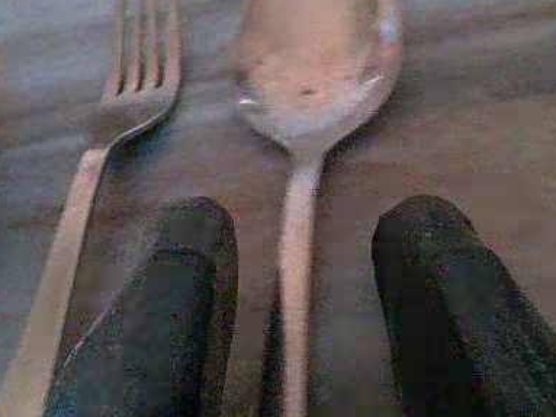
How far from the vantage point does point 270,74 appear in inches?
5.30

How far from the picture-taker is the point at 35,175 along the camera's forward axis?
14.6cm

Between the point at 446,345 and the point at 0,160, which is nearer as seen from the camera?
the point at 446,345

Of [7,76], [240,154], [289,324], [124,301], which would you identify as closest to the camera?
[124,301]

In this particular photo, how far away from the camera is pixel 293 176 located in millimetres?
122

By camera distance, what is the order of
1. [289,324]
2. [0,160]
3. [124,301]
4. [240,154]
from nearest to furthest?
[124,301] < [289,324] < [240,154] < [0,160]

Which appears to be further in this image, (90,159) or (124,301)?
(90,159)

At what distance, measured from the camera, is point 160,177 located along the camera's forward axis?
0.135m

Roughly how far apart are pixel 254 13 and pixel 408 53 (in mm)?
38

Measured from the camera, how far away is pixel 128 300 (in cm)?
7.0

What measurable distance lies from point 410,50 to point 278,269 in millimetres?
64

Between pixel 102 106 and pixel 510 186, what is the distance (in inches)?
3.94

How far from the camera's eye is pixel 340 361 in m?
0.096

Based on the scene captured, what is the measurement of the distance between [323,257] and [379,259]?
1.3 cm

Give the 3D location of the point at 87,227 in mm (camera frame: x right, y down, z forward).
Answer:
(-41, 4, 124)

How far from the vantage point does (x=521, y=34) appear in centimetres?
13.5

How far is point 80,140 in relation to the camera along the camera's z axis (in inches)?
5.91

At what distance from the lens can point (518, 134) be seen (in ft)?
0.389

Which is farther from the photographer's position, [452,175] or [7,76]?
[7,76]

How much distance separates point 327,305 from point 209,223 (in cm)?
2.8

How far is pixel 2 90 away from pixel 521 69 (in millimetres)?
145

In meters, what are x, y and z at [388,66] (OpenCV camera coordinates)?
(0.024, -0.032, 0.129)

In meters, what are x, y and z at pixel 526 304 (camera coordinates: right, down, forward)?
(0.030, 0.011, 0.071)
